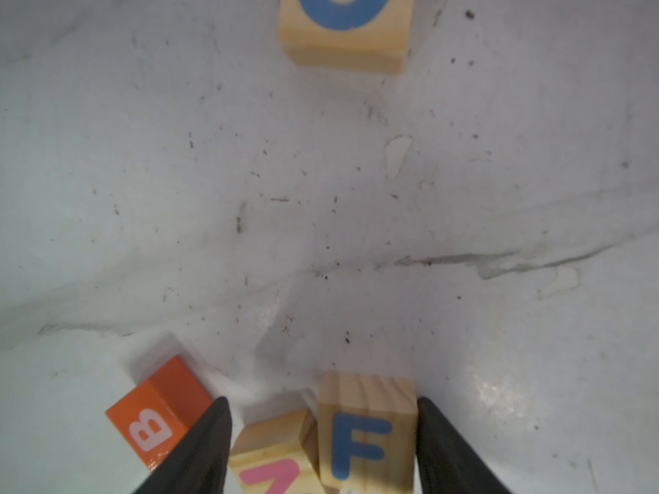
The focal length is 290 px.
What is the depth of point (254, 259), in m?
0.10
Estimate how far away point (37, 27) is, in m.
0.09
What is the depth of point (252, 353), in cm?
10.5
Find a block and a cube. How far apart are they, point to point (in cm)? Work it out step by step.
Block: pixel (367, 407), depth: about 8.4 cm
Cube: pixel (353, 34), depth: about 6.4 cm
Difference across the image: about 8.8 cm
Depth difference = 8.4 - 6.4 = 2.0 cm
Total distance = sqrt(difference across the image^2 + depth difference^2) = sqrt(8.8^2 + 2.0^2) = 9.0 cm
